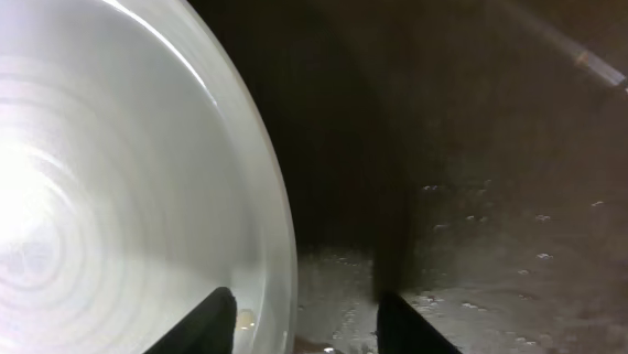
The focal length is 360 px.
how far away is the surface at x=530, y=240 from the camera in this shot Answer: 0.101 metres
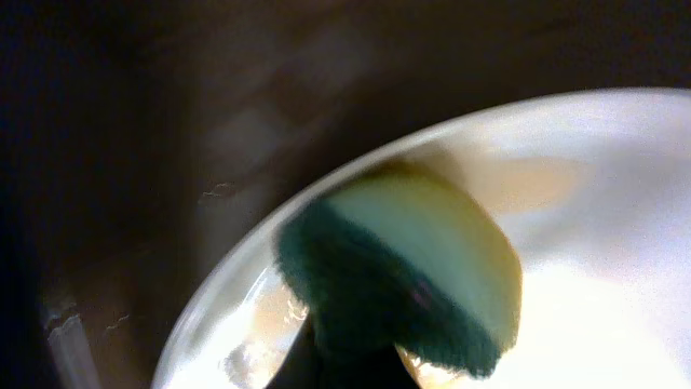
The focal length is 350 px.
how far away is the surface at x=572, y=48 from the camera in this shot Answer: 0.081 metres
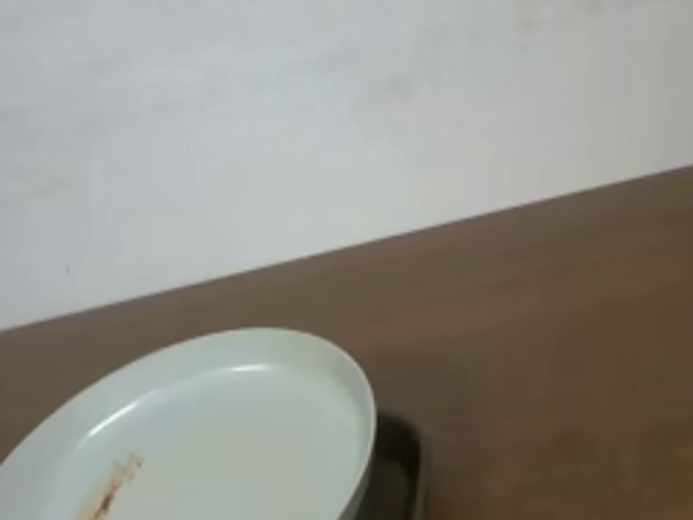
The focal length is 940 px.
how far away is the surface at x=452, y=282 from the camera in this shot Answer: 0.550 metres
